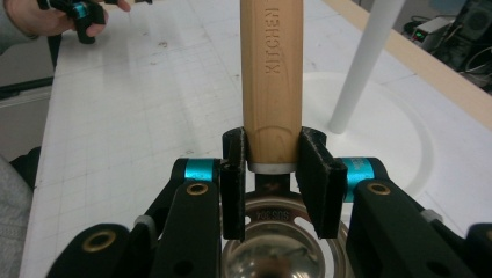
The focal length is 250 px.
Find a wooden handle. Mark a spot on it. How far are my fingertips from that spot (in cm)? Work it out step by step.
Where the fingertips would meet: pixel (265, 153), depth ≈ 11.2 cm
Wooden handle: pixel (272, 20), depth ≈ 9.1 cm
Forward = object depth - fingertip depth = 9.1 - 11.2 = -2.1 cm
Right of the fingertips ≈ 0.1 cm
Down from the fingertips ≈ -4.9 cm
Distance = sqrt(forward^2 + right^2 + down^2) = sqrt((-2.1)^2 + 0.1^2 + (-4.9)^2) = 5.3 cm
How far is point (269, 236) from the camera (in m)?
0.09
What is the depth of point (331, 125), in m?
0.28
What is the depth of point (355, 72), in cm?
22.6
